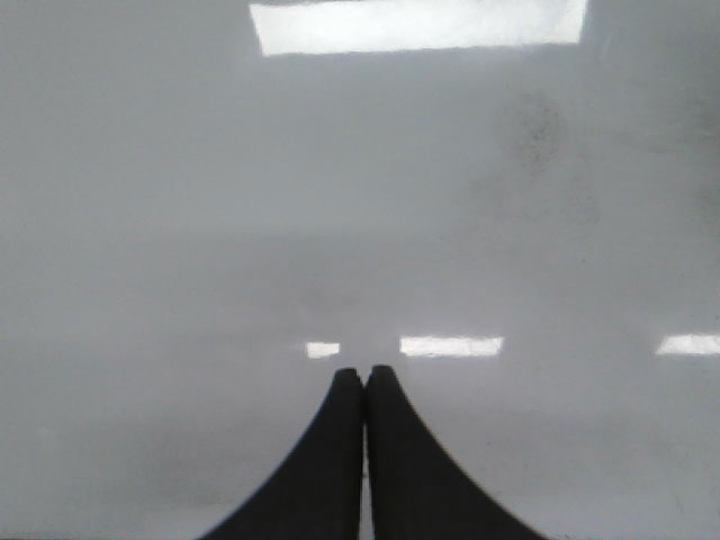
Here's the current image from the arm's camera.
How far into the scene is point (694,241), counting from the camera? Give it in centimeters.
approximately 19.7 cm
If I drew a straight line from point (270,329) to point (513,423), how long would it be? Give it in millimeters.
approximately 91 mm
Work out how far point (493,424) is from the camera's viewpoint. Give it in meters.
approximately 0.193 m
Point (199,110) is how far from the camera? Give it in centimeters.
approximately 20.4 cm
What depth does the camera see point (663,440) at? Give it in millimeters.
approximately 191 mm
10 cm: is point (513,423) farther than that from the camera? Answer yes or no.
yes
